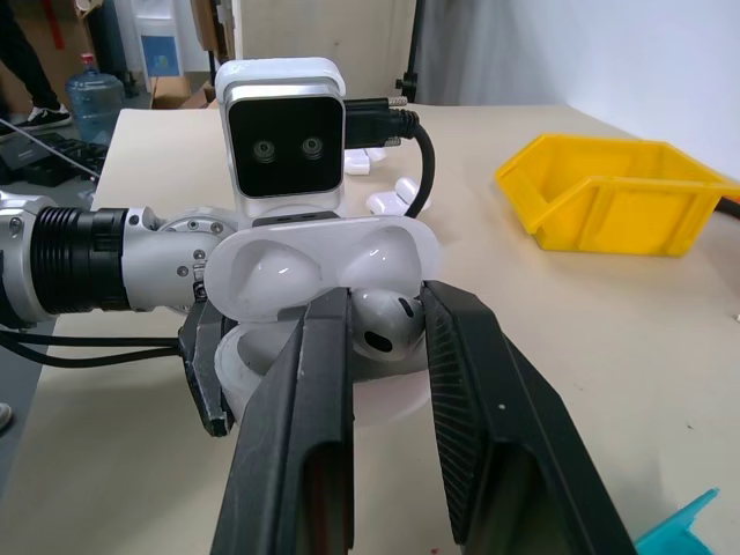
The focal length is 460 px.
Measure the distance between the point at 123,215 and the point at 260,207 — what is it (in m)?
0.105

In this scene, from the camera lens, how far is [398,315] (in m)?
0.100

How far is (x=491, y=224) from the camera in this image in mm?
469

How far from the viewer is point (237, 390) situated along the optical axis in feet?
0.341

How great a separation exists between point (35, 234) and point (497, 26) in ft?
3.764

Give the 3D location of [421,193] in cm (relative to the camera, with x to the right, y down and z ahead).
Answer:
(2.9, -4.3, 23.3)

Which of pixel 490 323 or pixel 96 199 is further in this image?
pixel 96 199

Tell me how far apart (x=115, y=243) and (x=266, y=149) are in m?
0.119

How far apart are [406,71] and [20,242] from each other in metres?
1.085

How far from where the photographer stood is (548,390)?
2.63 inches

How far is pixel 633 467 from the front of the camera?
246 millimetres

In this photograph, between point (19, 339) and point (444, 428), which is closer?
point (444, 428)

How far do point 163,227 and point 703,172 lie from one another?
0.492 m

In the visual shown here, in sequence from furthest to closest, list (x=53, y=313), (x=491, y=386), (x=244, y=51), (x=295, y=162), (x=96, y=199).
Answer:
(x=244, y=51) > (x=96, y=199) > (x=53, y=313) > (x=295, y=162) > (x=491, y=386)

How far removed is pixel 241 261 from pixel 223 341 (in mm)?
20

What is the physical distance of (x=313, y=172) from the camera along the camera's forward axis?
185 millimetres

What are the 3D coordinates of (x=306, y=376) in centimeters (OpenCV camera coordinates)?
(-0.8, 1.4, 6.7)

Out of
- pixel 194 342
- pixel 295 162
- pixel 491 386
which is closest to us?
pixel 491 386

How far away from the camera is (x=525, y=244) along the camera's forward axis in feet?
1.445

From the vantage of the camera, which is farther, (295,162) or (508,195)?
(508,195)

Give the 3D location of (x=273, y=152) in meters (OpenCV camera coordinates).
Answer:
(-0.034, -0.048, 0.174)

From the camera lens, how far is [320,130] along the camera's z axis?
175 millimetres

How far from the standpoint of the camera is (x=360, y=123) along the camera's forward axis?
18.6cm
